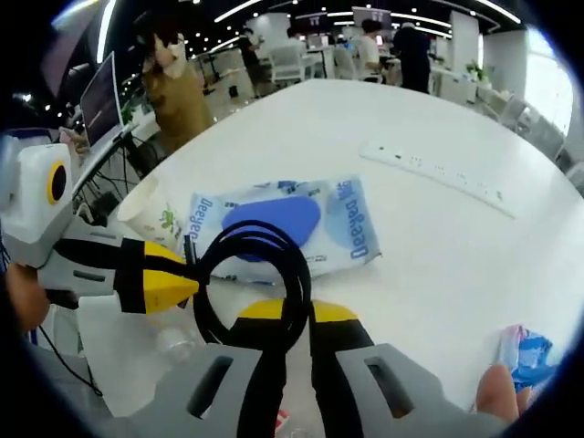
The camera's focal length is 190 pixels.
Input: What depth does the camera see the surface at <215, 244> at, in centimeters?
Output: around 15.4 cm
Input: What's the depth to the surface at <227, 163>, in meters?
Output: around 0.324 m
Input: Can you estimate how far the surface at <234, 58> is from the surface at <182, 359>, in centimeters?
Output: around 551.2 cm
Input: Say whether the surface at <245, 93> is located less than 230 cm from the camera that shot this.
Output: no
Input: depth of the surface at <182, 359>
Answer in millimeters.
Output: around 122 mm
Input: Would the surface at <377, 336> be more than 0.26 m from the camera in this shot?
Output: no
